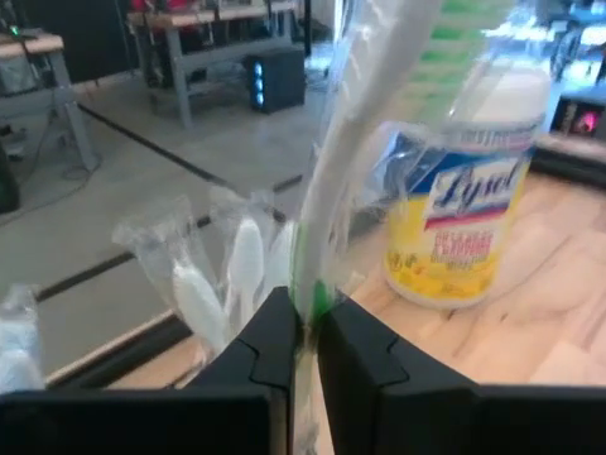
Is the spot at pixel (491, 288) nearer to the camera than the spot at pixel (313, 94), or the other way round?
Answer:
The spot at pixel (491, 288)
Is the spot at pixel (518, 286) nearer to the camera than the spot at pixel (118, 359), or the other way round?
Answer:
The spot at pixel (118, 359)
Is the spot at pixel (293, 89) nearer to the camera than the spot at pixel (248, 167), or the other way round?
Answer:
The spot at pixel (248, 167)
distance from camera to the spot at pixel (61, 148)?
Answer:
Roughly 10.3 feet
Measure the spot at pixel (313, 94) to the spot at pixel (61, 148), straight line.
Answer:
Roughly 8.1 feet
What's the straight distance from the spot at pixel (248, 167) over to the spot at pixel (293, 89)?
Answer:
Roughly 4.6 feet
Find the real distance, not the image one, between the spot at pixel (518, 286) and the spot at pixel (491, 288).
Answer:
Roughly 0.1 feet
